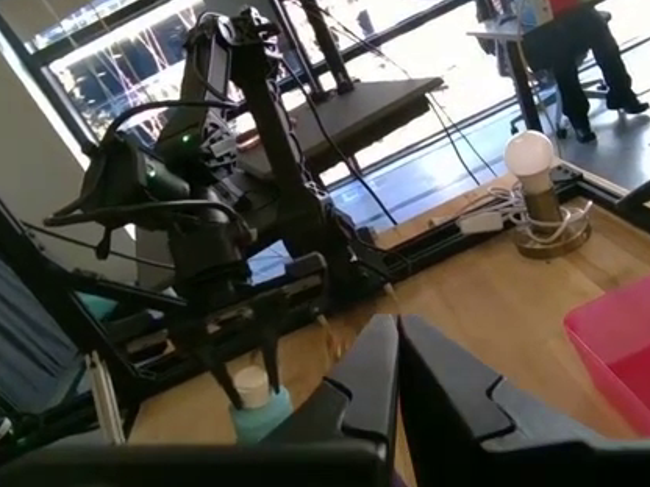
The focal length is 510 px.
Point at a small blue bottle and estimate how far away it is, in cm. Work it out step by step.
Pixel: (267, 409)
Endpoints: (230, 410), (288, 395)
Size in pixels = √((288 − 230)² + (410 − 395)²) = 60 px
Physical size ≈ 4.8 cm
Depth = focal length × physical size / size in pixels = 510 × 4.8 / 60 = 40.8 cm
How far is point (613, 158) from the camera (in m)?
2.586
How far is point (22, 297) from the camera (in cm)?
297.0
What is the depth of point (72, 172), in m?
3.422
